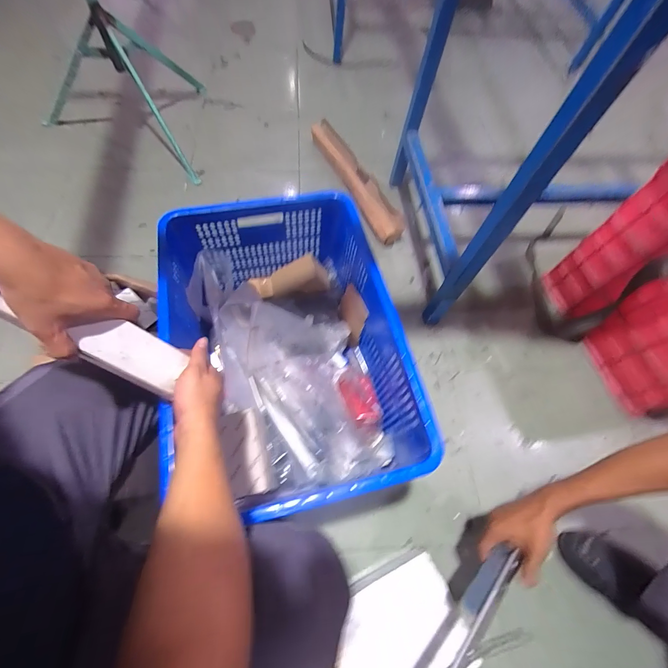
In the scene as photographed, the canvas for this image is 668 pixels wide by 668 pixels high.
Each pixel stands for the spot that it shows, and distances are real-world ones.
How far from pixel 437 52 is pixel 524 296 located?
2.434 feet

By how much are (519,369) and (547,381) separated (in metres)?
0.086

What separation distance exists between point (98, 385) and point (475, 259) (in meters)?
0.754

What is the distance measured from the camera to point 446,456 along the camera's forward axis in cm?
77.8

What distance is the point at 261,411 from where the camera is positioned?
0.700 metres

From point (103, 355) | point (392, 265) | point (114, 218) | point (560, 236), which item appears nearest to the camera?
point (103, 355)

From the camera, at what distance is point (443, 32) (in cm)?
79.4

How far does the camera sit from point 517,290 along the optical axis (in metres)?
1.081

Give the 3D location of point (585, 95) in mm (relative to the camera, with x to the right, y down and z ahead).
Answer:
(313, -297, 410)

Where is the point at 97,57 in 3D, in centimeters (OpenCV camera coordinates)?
(-88.4, -103.1, 116.8)

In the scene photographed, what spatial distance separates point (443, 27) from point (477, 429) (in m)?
1.000

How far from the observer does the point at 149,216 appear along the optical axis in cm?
140.5

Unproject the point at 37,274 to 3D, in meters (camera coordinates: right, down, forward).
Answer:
(-0.313, -0.062, 0.325)

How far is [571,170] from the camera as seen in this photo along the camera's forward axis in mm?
1328

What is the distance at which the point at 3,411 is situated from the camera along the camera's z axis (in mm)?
417

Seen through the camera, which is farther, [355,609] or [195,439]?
[355,609]

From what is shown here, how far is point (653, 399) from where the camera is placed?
0.815 meters

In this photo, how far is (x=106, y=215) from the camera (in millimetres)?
1465

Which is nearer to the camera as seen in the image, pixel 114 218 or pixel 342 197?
pixel 342 197

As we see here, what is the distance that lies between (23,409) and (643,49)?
88.6cm

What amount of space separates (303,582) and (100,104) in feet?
5.898

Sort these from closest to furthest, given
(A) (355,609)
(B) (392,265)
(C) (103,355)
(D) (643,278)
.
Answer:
(C) (103,355) → (A) (355,609) → (D) (643,278) → (B) (392,265)
